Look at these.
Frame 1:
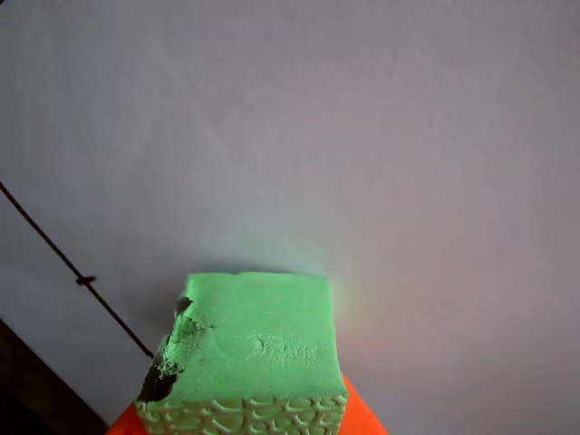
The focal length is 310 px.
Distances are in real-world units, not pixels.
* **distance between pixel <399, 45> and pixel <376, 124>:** 3.0 centimetres.
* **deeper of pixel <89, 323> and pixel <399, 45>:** Pixel <89, 323>.
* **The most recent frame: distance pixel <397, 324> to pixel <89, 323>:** 18.4 centimetres.
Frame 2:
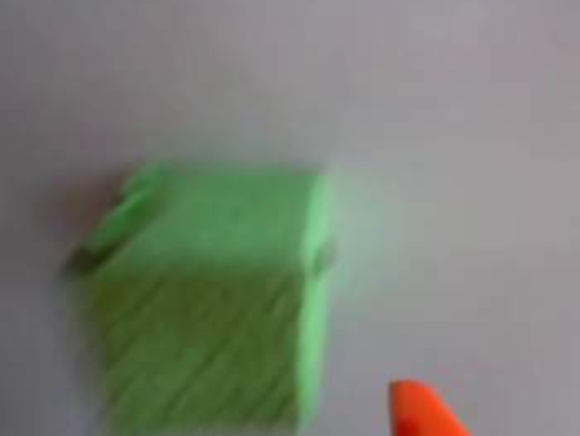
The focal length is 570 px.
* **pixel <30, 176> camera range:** 23.6 centimetres.
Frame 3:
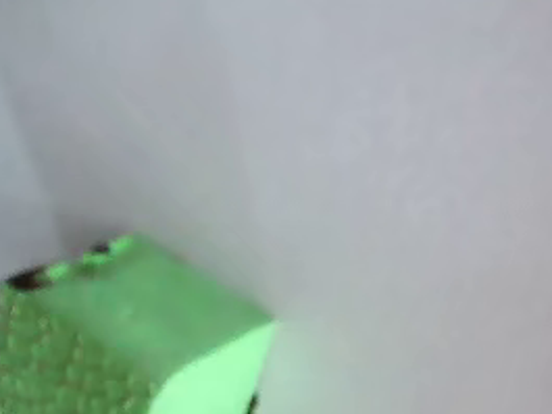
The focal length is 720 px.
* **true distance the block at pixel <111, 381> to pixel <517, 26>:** 7.2 centimetres.
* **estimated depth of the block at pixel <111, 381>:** 10.0 centimetres.
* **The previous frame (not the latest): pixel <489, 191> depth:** 22.0 centimetres.
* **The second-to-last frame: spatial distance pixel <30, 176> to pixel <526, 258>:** 20.0 centimetres.
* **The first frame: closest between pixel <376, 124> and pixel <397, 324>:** Pixel <376, 124>.
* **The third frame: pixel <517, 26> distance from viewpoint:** 9.5 centimetres.
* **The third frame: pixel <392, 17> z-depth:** 10.3 centimetres.
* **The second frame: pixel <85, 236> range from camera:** 24.7 centimetres.
